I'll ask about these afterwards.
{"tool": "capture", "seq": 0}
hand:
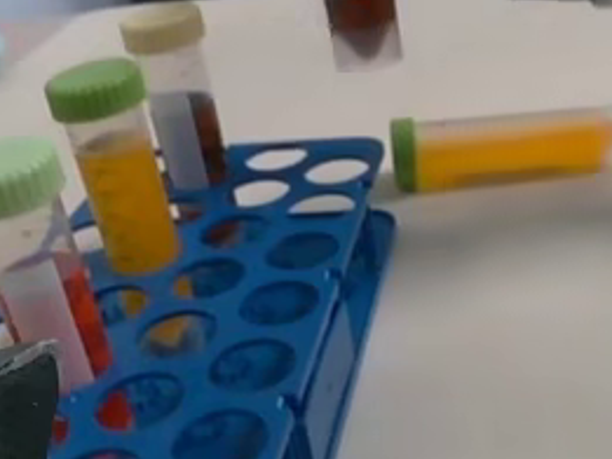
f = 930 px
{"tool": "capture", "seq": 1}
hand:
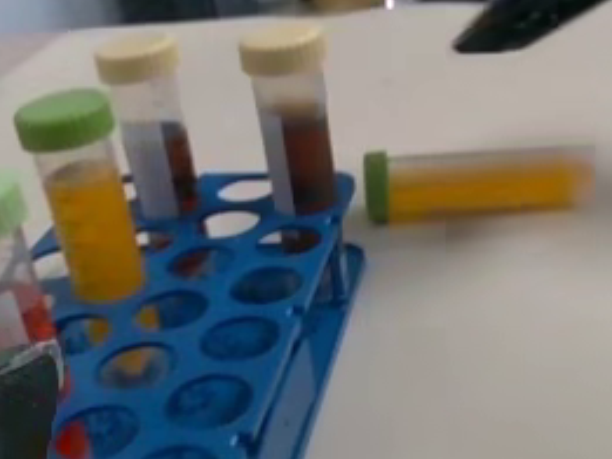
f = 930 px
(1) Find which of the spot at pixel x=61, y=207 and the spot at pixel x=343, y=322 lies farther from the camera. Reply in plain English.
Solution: Of the two, the spot at pixel x=61, y=207 and the spot at pixel x=343, y=322, the farther is the spot at pixel x=343, y=322.
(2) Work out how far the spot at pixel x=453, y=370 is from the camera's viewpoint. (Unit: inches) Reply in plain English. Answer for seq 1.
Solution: Measured from the camera, the spot at pixel x=453, y=370 is 13.8 inches away.
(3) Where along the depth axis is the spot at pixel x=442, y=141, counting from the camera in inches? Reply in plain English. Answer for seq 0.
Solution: From the lens, the spot at pixel x=442, y=141 is about 18.0 inches away.
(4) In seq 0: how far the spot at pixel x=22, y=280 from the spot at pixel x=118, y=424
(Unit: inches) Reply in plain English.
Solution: The distance of the spot at pixel x=22, y=280 from the spot at pixel x=118, y=424 is about 2.1 inches.
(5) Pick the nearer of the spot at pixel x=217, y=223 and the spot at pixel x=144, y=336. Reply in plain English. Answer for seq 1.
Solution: Between the spot at pixel x=217, y=223 and the spot at pixel x=144, y=336, the one that comes first in depth is the spot at pixel x=144, y=336.
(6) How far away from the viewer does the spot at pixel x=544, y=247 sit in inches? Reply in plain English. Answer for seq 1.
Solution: Along the camera's viewing axis, the spot at pixel x=544, y=247 is 16.7 inches out.
